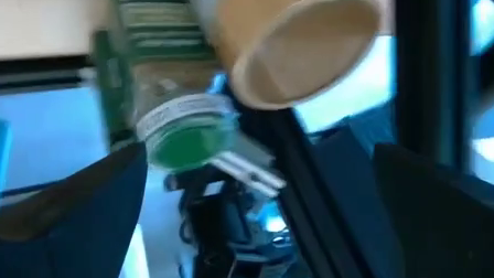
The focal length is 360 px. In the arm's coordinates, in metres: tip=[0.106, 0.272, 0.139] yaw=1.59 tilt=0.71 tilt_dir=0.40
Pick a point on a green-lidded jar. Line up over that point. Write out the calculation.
Green-lidded jar: at (174, 107)
Where the gripper would land: (222, 40)
Error right in the picture ≈ -0.024 m
Error up in the picture ≈ -0.028 m
Picture right, in the arm's axes = (cos(yaw), sin(yaw)) = (cos(1.59), sin(1.59)) = (-0.019, 1.000)
Picture up, in the arm's axes = (-sin(yaw), cos(yaw)) = (-1.000, -0.019)
Move = error right × picture right + error up × picture up = -0.024 × (-0.019, 1.000) + (-0.028) × (-1.000, -0.019) = (0.028, -0.023) m
New position = tip + move = (0.106, 0.272) + (0.028, -0.023) = (0.134, 0.249) m
Distance to move = √(0.028² + (-0.023)²) = 0.036 m
Lined up to begin with (within 0.02 m)? 0.036 ≥ 0.02, so no
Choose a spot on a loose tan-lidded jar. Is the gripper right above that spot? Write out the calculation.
Loose tan-lidded jar: at (289, 19)
Where the gripper would land: (222, 40)
Error right in the picture ≈ 0.018 m
Error up in the picture ≈ 0.019 m
Picture right, in the arm's axes = (cos(yaw), sin(yaw)) = (cos(1.59), sin(1.59)) = (-0.019, 1.000)
Picture up, in the arm's axes = (-sin(yaw), cos(yaw)) = (-1.000, -0.019)
Move = error right × picture right + error up × picture up = 0.018 × (-0.019, 1.000) + 0.019 × (-1.000, -0.019) = (-0.019, 0.018) m
New position = tip + move = (0.106, 0.272) + (-0.019, 0.018) = (0.087, 0.290) m
Distance to move = √((-0.019)² + 0.018²) = 0.026 m
Lined up (within 0.02 m)? 0.026 ≥ 0.02, so no
